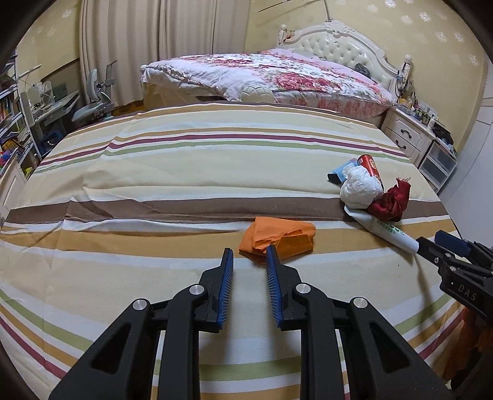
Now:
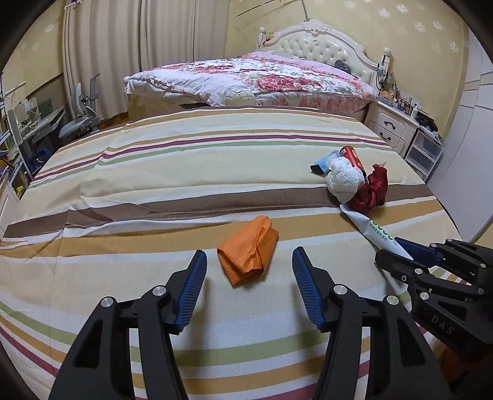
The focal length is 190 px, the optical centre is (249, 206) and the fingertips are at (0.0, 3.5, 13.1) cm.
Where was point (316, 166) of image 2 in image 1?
[333, 175]
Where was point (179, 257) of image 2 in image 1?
[179, 264]
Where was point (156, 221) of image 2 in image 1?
[157, 222]
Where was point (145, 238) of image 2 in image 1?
[144, 240]
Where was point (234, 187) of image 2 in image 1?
[244, 192]
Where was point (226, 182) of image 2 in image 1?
[235, 185]
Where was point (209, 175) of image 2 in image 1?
[219, 176]
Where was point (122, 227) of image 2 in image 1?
[121, 226]
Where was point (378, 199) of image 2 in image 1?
[399, 211]
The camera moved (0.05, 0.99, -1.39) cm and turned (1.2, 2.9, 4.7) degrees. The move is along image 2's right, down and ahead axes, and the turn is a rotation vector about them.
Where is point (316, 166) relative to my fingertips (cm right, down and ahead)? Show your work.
In image 1: (333, 175)
Lens distortion: small
Without the rotation = (333, 175) rotated by (-1.2, -2.9, -4.7) degrees = (319, 173)
Parallax in y = 173 − 166 = 7 px, too small to triangulate
Depth ≈ 21.1 cm
Right of the camera ≈ 7.9 cm
Down from the camera ≈ -4.7 cm
Offset = (right, down, depth) − fingertips = (7.9, -4.7, 21.1) − (0.0, 3.5, 13.1) = (7.9, -8.2, 8.0) cm
Would closing now pinch that exact spot? no
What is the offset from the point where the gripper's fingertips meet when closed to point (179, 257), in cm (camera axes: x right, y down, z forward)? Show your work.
In image 1: (179, 264)
Lens distortion: too large to triangulate
Depth ≈ 13.5 cm
Right of the camera ≈ -5.3 cm
Down from the camera ≈ 3.9 cm
Offset = (right, down, depth) − fingertips = (-5.3, 3.9, 13.5) − (0.0, 3.5, 13.1) = (-5.3, 0.4, 0.4) cm
Would closing now pinch that exact spot? no
